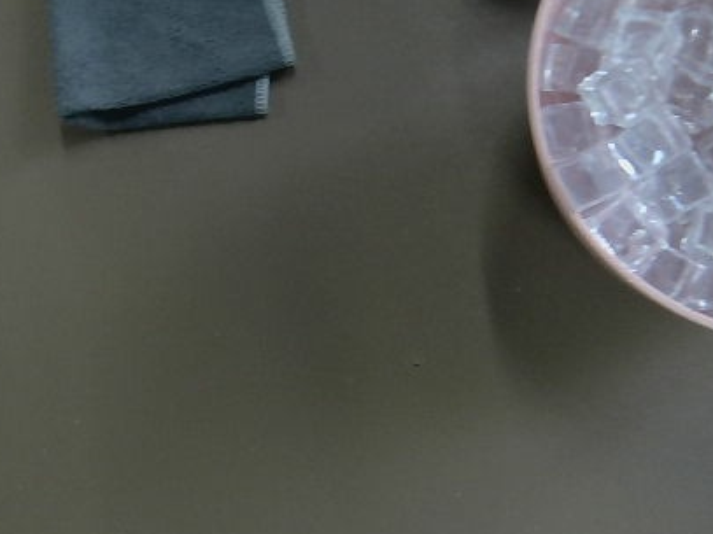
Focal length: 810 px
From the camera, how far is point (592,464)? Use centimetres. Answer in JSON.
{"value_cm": 39.3}
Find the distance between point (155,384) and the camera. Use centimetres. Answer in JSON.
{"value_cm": 40.8}
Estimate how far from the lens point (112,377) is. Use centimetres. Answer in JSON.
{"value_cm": 41.0}
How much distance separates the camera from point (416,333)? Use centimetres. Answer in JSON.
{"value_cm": 40.4}
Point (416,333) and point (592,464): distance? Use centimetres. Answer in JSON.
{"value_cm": 10.3}
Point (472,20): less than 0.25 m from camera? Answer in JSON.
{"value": false}
